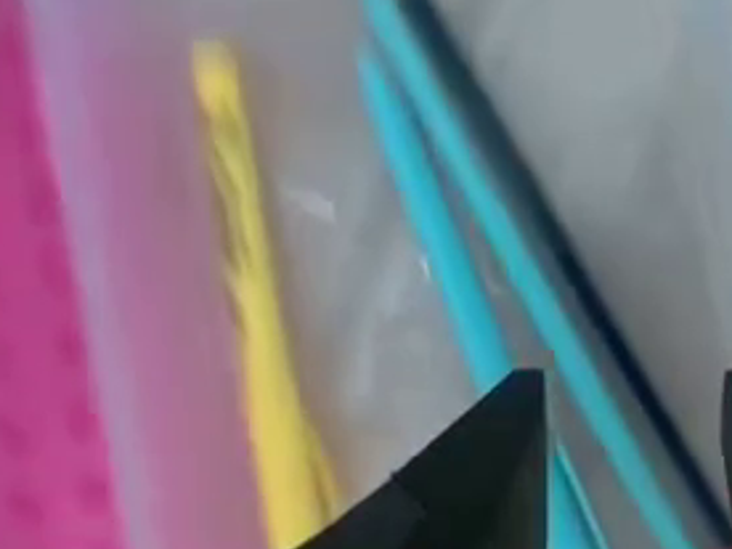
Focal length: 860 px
Prompt: What is the direct line distance between pixel (494,271) and the yellow pen at (258,319)? No need to be exact. Use a full sentence.
Response: As the crow flies, pixel (494,271) to the yellow pen at (258,319) is 5 cm.

Prompt: What distance separates the yellow pen at (258,319) from the camera? No need to be exact. Use a full sentence.
Response: Measured from the camera, the yellow pen at (258,319) is 19 cm away.

Prompt: Can you tell how far pixel (216,186) is from the camera? No need to be exact. Use a full sentence.
Response: The range from the camera to pixel (216,186) is 20 cm.

Prompt: From the camera's point of view, is pixel (460,470) or pixel (383,446) farther away? Use a full sentence.
Response: Ranking pixel (383,446) and pixel (460,470) by depth, the farther comes out as pixel (383,446).

Prompt: What depth would a depth sensor at the camera report for pixel (680,335)? No need to be exact. Use a full sentence.
Response: The range from the camera to pixel (680,335) is 18 cm.

Prompt: How far away from the viewer does pixel (375,197) sit? No need to be exact. Use a full sentence.
Response: The depth of pixel (375,197) is 20 cm.

Prompt: What distance separates pixel (494,271) from the camera? No need to be exact. Use a full sentence.
Response: The estimated depth of pixel (494,271) from the camera is 19 cm.

Prompt: Distance of pixel (462,274) from the lens? No need to be exact. Use a full sentence.
Response: Looking through the camera, pixel (462,274) is about 19 cm away.

